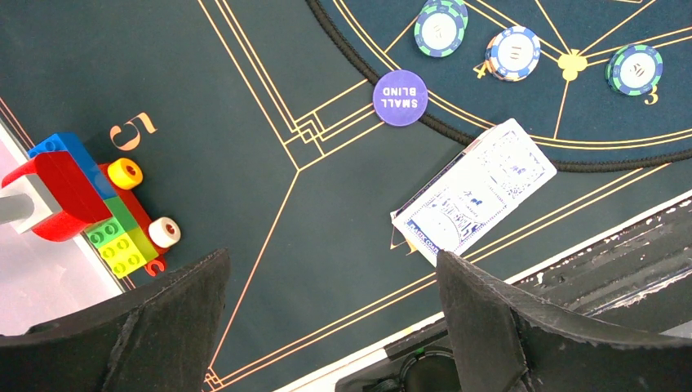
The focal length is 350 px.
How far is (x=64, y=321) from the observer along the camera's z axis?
0.255ft

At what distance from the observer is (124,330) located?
7.6 centimetres

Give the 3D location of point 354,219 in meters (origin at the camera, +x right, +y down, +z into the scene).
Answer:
(0.003, 0.019, 0.333)

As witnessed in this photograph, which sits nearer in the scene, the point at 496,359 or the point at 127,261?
the point at 496,359

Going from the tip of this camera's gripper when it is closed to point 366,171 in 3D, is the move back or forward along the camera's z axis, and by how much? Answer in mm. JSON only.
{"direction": "forward", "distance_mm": 176}

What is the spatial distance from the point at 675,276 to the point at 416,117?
11.38 inches

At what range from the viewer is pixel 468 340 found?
0.356 feet

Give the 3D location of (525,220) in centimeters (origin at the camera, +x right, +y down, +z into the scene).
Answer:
(16.2, 2.0, 32.6)

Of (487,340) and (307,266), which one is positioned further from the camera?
(307,266)

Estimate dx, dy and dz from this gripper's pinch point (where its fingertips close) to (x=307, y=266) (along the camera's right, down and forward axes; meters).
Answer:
(-0.036, 0.042, 0.196)

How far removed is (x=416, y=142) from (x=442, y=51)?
3.08 inches

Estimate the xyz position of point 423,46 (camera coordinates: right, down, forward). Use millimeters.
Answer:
(59, -124, 286)

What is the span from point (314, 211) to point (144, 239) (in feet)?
0.507

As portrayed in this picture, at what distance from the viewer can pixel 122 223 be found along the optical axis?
0.299 metres

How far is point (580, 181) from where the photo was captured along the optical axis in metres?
0.317

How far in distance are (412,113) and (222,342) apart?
0.980ft

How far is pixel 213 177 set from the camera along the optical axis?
13.05 inches

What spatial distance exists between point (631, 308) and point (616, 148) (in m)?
0.157

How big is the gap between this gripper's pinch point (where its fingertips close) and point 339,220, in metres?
0.186

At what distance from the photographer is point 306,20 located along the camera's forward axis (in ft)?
0.987

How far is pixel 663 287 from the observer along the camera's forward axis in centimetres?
33.0

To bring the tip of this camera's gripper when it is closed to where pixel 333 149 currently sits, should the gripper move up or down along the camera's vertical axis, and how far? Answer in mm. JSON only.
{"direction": "up", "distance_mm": 69}

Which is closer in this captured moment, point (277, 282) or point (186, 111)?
point (186, 111)

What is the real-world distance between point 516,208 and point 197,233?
30.7cm

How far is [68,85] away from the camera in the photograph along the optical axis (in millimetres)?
320

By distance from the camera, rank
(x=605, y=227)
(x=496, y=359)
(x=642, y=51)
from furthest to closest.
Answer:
(x=605, y=227) → (x=642, y=51) → (x=496, y=359)

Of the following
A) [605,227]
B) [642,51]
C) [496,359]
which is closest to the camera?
[496,359]
